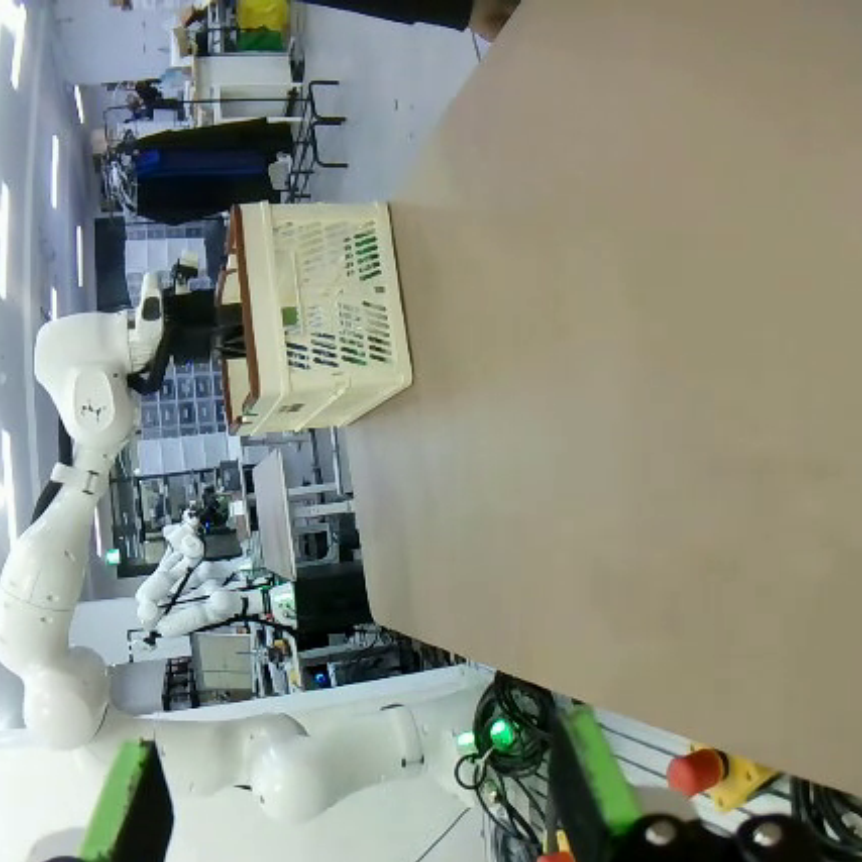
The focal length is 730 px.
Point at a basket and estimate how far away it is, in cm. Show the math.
Position in the image: (321, 326)
Edge pixels: (244, 320), (403, 309)
Size in the image = √((403 - 244)² + (320 - 309)²) = 159 px
Actual size ≈ 20.3 cm
Distance = focal length × actual size / size in the image = 730 × 20.3 / 159 = 93.2 cm
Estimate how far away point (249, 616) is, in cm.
312.4
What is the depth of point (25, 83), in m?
4.859
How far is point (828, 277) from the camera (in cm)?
29.8
